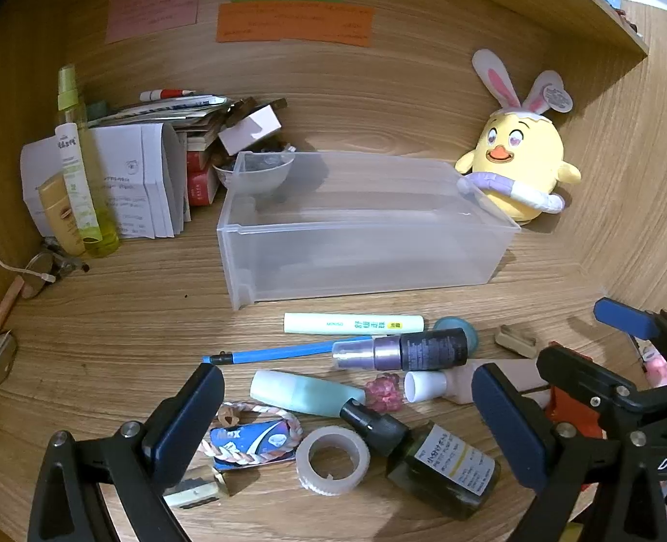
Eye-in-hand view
point (276, 307) camera distance (metres) ... 0.243
point (390, 278) camera distance (metres) ... 0.252
point (260, 297) camera distance (metres) ... 0.237
point (317, 241) camera distance (metres) ... 0.209
point (146, 321) camera distance (metres) ... 0.214
point (333, 226) camera distance (metres) ... 0.203
line length point (322, 72) to point (390, 278) (metres) ... 0.307
estimated depth of point (322, 72) (metres) ... 0.349
